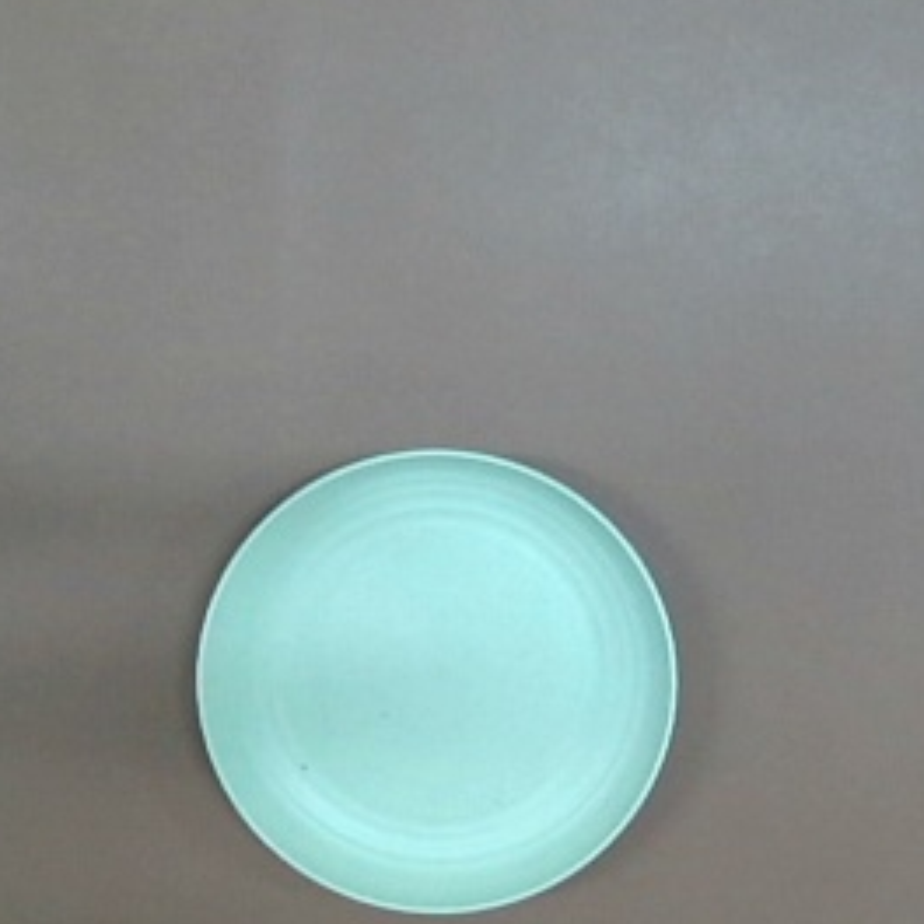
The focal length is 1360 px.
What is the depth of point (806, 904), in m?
0.68
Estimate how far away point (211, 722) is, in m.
0.64
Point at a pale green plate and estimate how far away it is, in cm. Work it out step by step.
Position in the image: (439, 642)
Edges: (201, 682), (673, 682)
Size in the image = 673 - 201 = 472 px
True size ≈ 22.2 cm
Distance from the camera = focal length × true size / size in the image = 1360 × 22.2 / 472 = 64.0 cm
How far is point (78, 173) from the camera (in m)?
0.61
